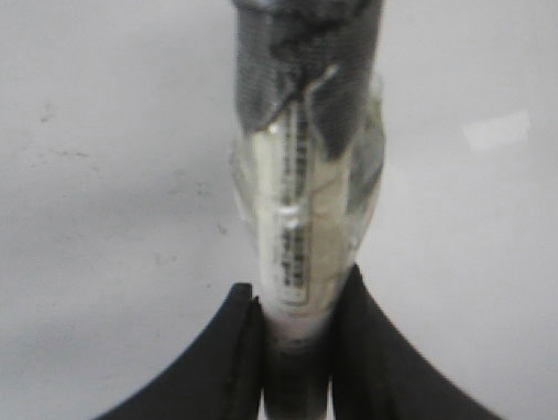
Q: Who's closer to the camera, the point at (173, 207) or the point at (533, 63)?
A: the point at (533, 63)
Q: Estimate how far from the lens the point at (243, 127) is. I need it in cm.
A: 8.4cm
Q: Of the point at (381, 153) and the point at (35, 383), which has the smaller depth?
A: the point at (381, 153)
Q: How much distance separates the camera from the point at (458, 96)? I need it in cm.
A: 16.3cm
